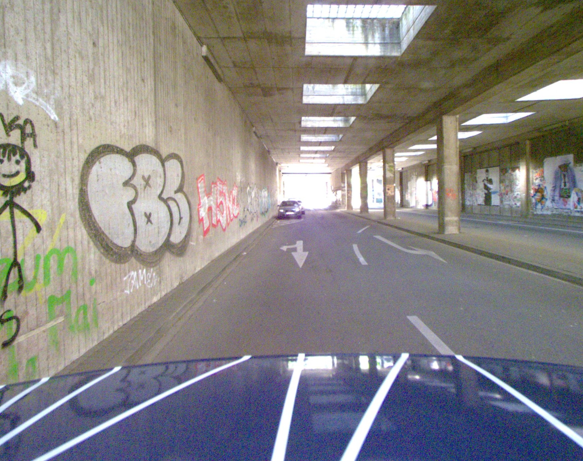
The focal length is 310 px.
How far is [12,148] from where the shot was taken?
2.31 meters

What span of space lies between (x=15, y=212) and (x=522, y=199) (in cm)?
2192

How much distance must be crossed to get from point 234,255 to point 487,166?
67.0ft

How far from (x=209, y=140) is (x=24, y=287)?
5.44 metres

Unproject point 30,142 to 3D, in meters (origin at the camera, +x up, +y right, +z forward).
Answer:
(0.71, -2.09, 2.46)

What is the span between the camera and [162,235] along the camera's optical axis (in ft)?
15.8

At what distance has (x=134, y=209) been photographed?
4042 mm

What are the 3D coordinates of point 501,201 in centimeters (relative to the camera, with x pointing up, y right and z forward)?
(196, 1390, 1971)

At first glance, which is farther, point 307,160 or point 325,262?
point 307,160

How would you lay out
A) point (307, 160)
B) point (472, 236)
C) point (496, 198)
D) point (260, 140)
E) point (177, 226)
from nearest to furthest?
point (177, 226) → point (472, 236) → point (260, 140) → point (496, 198) → point (307, 160)

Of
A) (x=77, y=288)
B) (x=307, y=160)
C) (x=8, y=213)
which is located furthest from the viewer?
(x=307, y=160)

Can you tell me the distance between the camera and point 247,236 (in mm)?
12511

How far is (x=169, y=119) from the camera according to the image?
494 centimetres

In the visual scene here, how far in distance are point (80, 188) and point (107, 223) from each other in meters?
0.54

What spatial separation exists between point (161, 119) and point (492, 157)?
2250 cm

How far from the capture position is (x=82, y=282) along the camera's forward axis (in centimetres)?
315

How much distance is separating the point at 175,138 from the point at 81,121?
7.58ft

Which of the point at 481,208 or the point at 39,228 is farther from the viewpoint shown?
the point at 481,208

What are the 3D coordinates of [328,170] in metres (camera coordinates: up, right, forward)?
(8.21, 5.10, 41.11)

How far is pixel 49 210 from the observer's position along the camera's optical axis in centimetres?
270

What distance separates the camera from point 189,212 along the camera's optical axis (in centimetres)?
602

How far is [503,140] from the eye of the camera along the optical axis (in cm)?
1861

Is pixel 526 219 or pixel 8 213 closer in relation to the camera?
pixel 8 213
